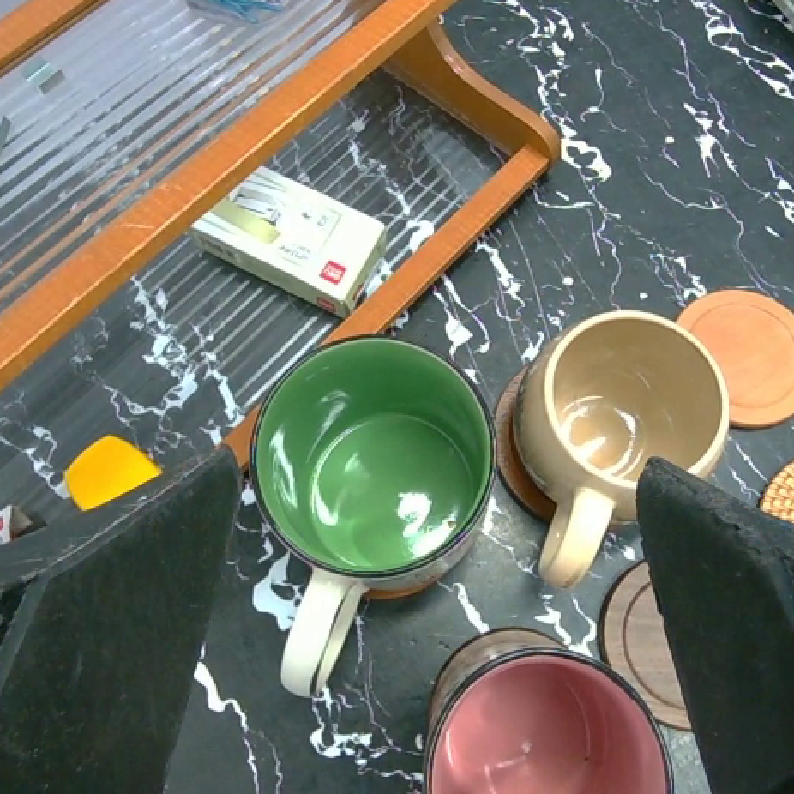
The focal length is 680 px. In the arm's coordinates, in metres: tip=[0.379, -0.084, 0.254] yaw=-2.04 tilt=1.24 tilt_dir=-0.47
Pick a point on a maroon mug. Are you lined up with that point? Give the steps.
Maroon mug: at (532, 717)
Going straight down, the gripper lands at: (434, 546)
Gap right in the picture ≈ 0.037 m
Gap up in the picture ≈ -0.061 m
Picture right, in the arm's axes = (cos(yaw), sin(yaw)) = (cos(-2.04), sin(-2.04)) = (-0.452, -0.892)
Picture up, in the arm's axes = (-sin(yaw), cos(yaw)) = (0.892, -0.452)
Move = gap right · picture right + gap up · picture up = 0.037 · (-0.452, -0.892) + (-0.061) · (0.892, -0.452) = (-0.071, -0.005) m
New position = tip + move = (0.379, -0.084) + (-0.071, -0.005) = (0.308, -0.089) m
Distance to move = √((-0.071)² + (-0.005)²) = 0.071 m
Lined up (within 0.02 m)? 0.071 ≥ 0.02, so no
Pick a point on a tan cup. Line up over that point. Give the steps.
Tan cup: at (623, 391)
Going straight down, the gripper lands at: (434, 546)
Gap right in the picture ≈ 0.105 m
Gap up in the picture ≈ 0.099 m
Picture right, in the arm's axes = (cos(yaw), sin(yaw)) = (cos(-2.04), sin(-2.04)) = (-0.452, -0.892)
Picture up, in the arm's axes = (-sin(yaw), cos(yaw)) = (0.892, -0.452)
Move = gap right · picture right + gap up · picture up = 0.105 · (-0.452, -0.892) + 0.099 · (0.892, -0.452) = (0.041, -0.138) m
New position = tip + move = (0.379, -0.084) + (0.041, -0.138) = (0.420, -0.222) m
Distance to move = √(0.041² + (-0.138)²) = 0.144 m
Lined up to begin with (within 0.02 m)? 0.144 ≥ 0.02, so no
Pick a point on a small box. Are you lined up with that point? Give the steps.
Small box: at (288, 235)
Going straight down, the gripper lands at: (434, 546)
Gap right in the picture ≈ -0.088 m
Gap up in the picture ≈ 0.190 m
Picture right, in the arm's axes = (cos(yaw), sin(yaw)) = (cos(-2.04), sin(-2.04)) = (-0.452, -0.892)
Picture up, in the arm's axes = (-sin(yaw), cos(yaw)) = (0.892, -0.452)
Move = gap right · picture right + gap up · picture up = -0.088 · (-0.452, -0.892) + 0.190 · (0.892, -0.452) = (0.209, -0.007) m
New position = tip + move = (0.379, -0.084) + (0.209, -0.007) = (0.588, -0.091) m
Distance to move = √(0.209² + (-0.007)²) = 0.209 m
Lined up (within 0.02 m)? 0.209 ≥ 0.02, so no
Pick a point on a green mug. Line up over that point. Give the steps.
Green mug: at (372, 438)
Going straight down, the gripper lands at: (434, 546)
Gap right in the picture ≈ -0.035 m
Gap up in the picture ≈ 0.071 m
Picture right, in the arm's axes = (cos(yaw), sin(yaw)) = (cos(-2.04), sin(-2.04)) = (-0.452, -0.892)
Picture up, in the arm's axes = (-sin(yaw), cos(yaw)) = (0.892, -0.452)
Move = gap right · picture right + gap up · picture up = -0.035 · (-0.452, -0.892) + 0.071 · (0.892, -0.452) = (0.079, -0.001) m
New position = tip + move = (0.379, -0.084) + (0.079, -0.001) = (0.458, -0.085) m
Distance to move = √(0.079² + (-0.001)²) = 0.079 m
Lined up to begin with (within 0.02 m)? 0.079 ≥ 0.02, so no
